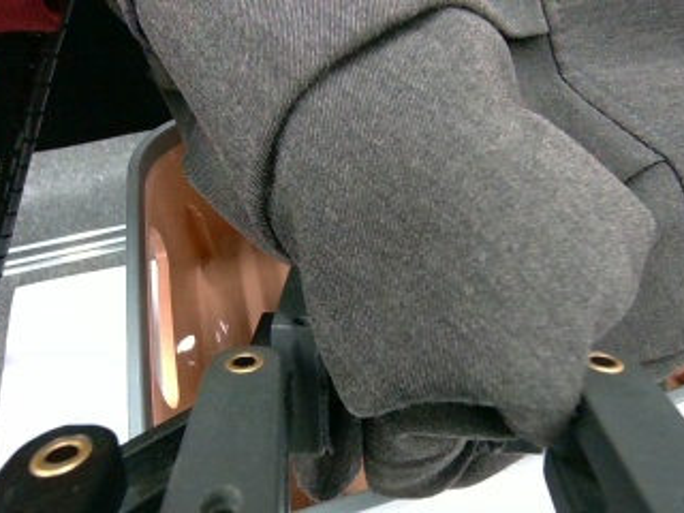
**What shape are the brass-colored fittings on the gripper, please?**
Round, like rings

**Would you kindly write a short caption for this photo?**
A robot gripper holds grey cloth over an orange-brown bin with a grey rim.

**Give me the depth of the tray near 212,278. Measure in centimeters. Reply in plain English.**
The tray near 212,278 sits 27.6 centimeters from the camera.

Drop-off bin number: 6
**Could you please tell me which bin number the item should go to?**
Bin 6

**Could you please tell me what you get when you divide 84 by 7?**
Dividing 84 by 7 gives 12.

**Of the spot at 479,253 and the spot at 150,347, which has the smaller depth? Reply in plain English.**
Depth-wise, of the spot at 479,253 and the spot at 150,347, the nearer is the spot at 479,253.

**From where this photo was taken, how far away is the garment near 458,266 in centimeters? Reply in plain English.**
The depth at the garment near 458,266 is 6.7 centimeters.

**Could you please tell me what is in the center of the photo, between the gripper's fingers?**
It is a bunched-up piece of dark grey fabric.

